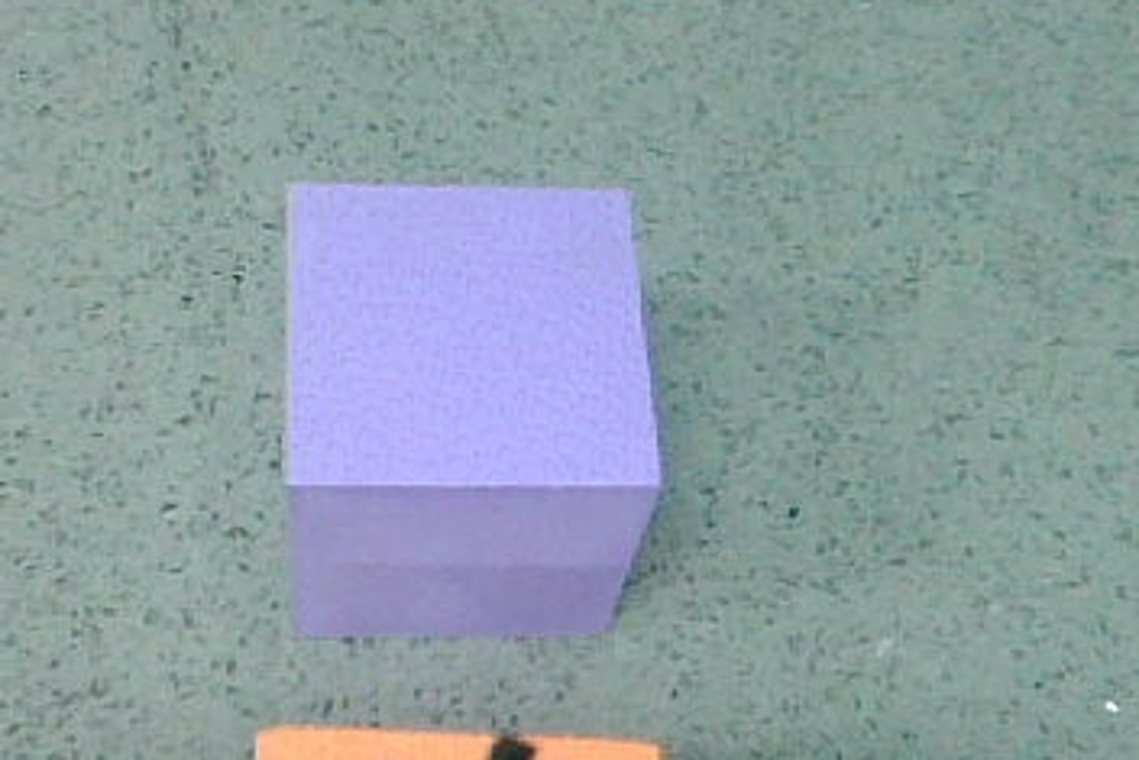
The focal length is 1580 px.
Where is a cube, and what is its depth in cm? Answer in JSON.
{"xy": [474, 464], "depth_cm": 25.2}
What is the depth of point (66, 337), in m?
0.332
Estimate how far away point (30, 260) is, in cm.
34.1
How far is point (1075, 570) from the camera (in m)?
0.319
